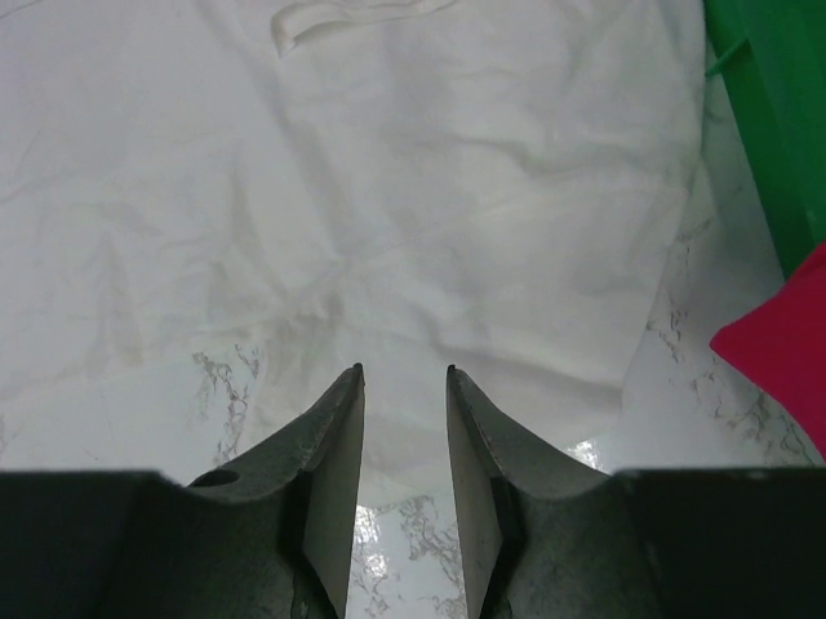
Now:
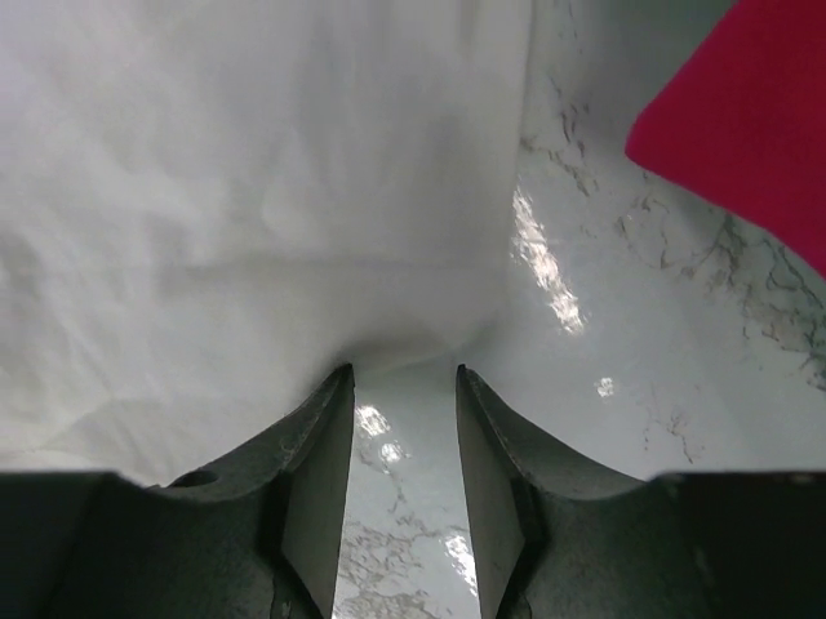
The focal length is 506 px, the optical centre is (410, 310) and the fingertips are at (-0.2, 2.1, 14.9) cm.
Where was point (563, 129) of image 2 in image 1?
[670, 322]
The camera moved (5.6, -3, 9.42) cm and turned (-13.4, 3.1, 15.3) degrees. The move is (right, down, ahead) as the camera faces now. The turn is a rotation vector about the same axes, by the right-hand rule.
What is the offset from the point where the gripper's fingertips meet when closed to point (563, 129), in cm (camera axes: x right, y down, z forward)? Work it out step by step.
Same point in image 1: (670, 322)
Lens distortion: small
Without the rotation = (670, 322) rotated by (13.4, -3.1, -15.3) degrees = (624, 137)
Shift in x = 624 − 563 = 61 px
Pixels from centre = 624 − 410 = 214 px
Depth = (focal length × move right − pixels from centre × move ahead) ÷ shift = (506 × 5.6 − 214 × 9.42) ÷ 61 = (2833.6 − 2015.88) ÷ 61 = 817.72 ÷ 61 = 13.4 cm
Right of the camera = (x − centre x) × depth ÷ focal length = (563 − 410) × 13.4 ÷ 506 = 4.1 cm
Down from the camera = (y − centre y) × depth ÷ focal length = (129 − 310) × 13.4 ÷ 506 = -4.8 cm
From the fingertips = (right, down, depth) − fingertips = (4.1, -4.8, 13.4) − (-0.2, 2.1, 14.9) = (4.3, -6.9, -1.5) cm
Is that point where the fingertips would close? no
